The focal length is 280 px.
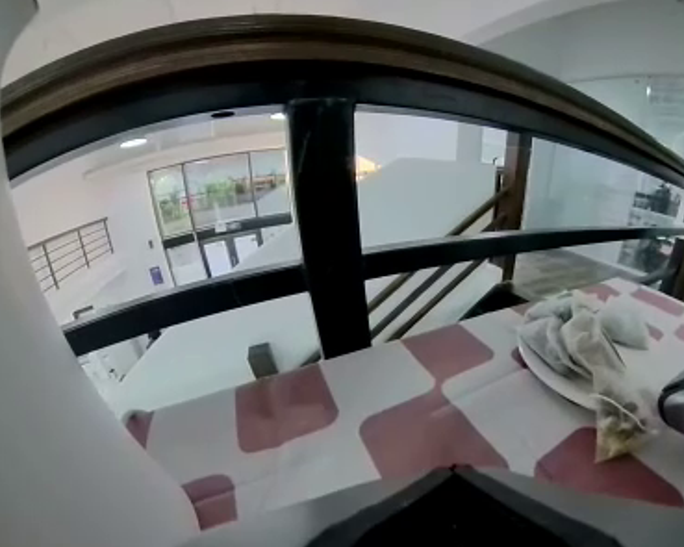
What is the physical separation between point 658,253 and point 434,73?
379.7 cm

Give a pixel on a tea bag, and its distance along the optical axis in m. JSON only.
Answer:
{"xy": [620, 425], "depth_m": 0.088}

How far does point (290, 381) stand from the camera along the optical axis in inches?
8.59

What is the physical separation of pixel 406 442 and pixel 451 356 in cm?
9.2

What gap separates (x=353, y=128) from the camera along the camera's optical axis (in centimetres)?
26.5

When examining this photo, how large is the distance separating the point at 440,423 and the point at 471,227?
2.132 meters

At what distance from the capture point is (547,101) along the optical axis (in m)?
0.275

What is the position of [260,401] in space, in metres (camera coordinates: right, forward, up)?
(-0.064, 0.201, -0.090)

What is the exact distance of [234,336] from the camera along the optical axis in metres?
1.849

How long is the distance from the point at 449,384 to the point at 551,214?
13.921ft

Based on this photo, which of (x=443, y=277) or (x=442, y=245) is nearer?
(x=442, y=245)

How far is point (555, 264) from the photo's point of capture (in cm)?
257.4

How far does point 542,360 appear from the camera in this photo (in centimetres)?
16.5

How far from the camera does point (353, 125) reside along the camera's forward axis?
10.39 inches

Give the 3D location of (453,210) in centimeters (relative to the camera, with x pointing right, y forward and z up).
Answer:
(78.5, 196.0, 49.0)

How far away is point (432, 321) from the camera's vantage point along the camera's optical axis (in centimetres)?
211.2

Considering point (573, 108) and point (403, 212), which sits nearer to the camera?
point (573, 108)

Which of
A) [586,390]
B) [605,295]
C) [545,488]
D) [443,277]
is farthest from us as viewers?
[443,277]
